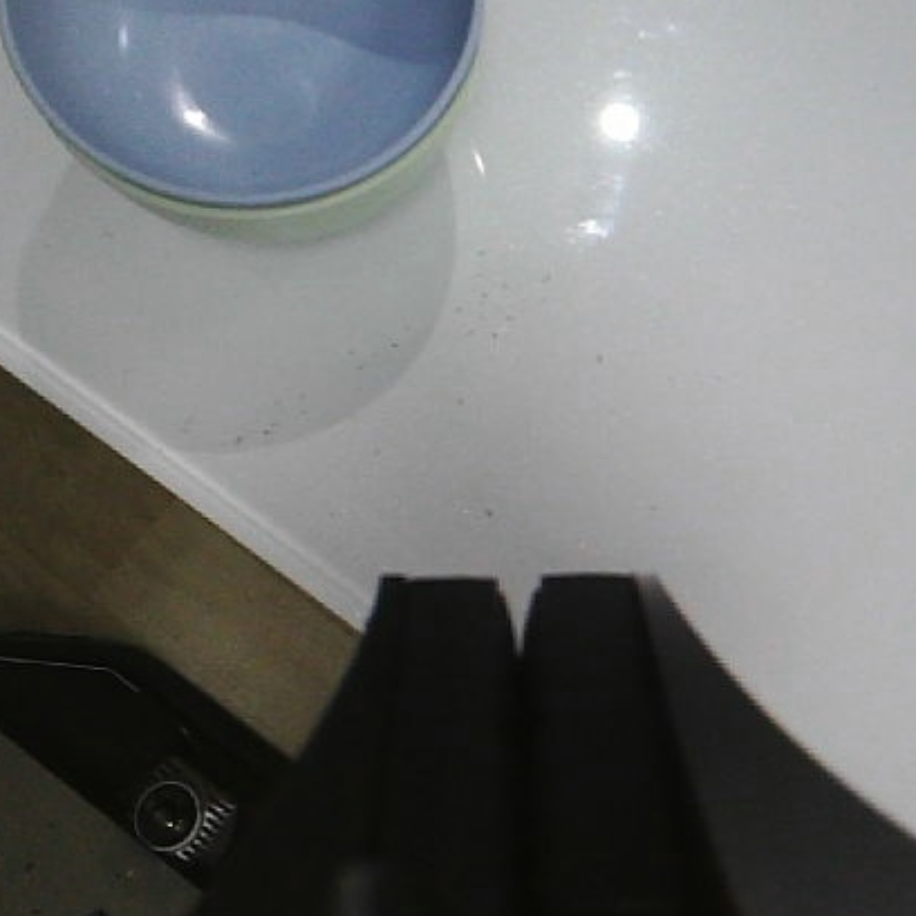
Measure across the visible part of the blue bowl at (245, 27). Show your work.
True size ~ 12.5 cm
Opposite edges: (1, 30), (478, 30)
Apparent size = 478 - 1 = 477 px
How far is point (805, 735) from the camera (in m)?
0.300
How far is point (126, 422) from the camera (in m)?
0.335
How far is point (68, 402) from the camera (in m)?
0.338
